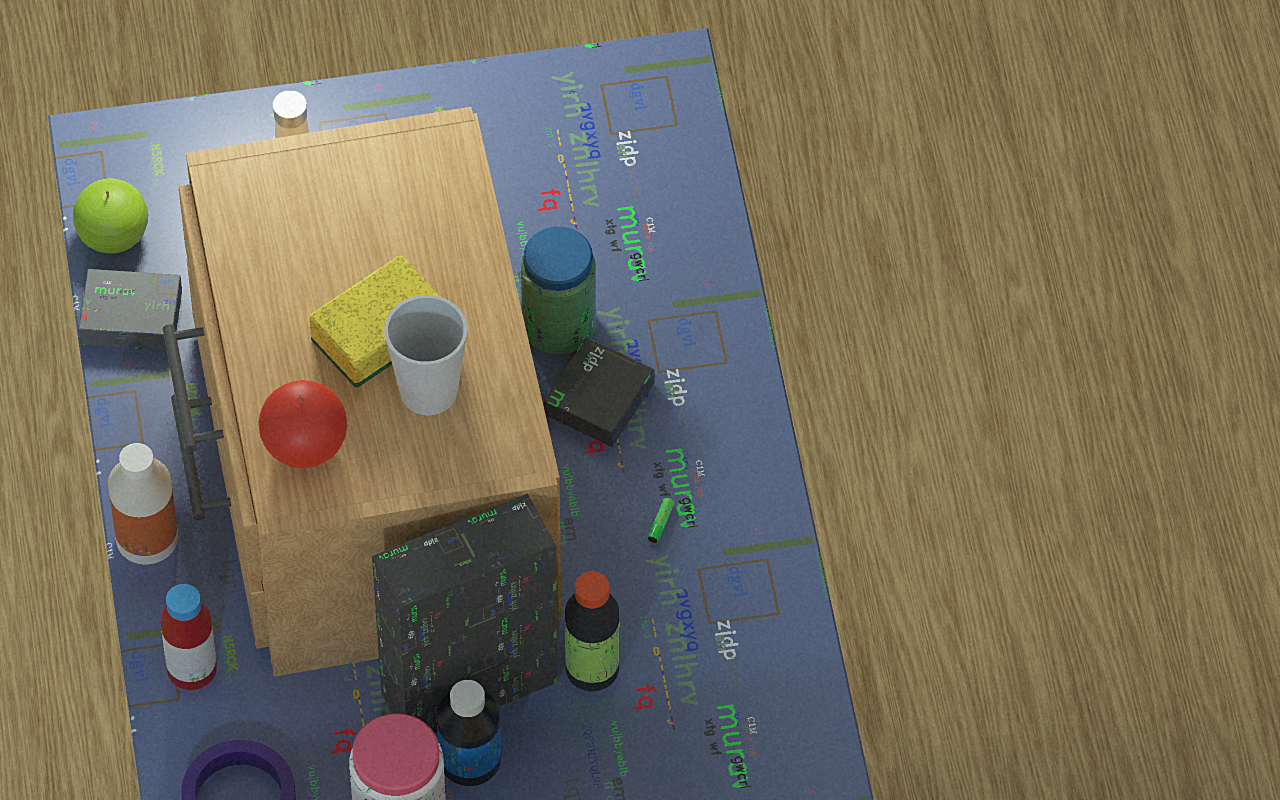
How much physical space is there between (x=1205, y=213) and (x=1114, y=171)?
117 millimetres

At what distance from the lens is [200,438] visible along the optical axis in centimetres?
493.0

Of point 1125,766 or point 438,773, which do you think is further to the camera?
point 1125,766

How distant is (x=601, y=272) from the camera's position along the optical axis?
524.6cm

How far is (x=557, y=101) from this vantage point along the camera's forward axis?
535.0 cm

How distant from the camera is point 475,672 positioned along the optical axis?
4926 mm

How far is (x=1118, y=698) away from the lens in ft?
19.99

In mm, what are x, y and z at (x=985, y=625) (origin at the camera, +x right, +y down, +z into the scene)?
(378, 247, 6140)

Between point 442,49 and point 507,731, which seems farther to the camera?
point 442,49

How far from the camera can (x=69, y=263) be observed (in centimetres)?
524.8

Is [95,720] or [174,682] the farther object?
[95,720]

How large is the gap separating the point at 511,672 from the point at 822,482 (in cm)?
132.7

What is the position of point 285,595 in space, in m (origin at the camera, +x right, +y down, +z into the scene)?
(-0.310, 0.171, 4.898)

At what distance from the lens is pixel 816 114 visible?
6502 mm

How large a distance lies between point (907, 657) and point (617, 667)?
115.9cm

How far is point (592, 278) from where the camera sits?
201.57 inches

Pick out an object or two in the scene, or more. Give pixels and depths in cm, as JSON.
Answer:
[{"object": "jar", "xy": [397, 761], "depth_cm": 483.7}]

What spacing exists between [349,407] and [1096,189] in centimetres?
177.4
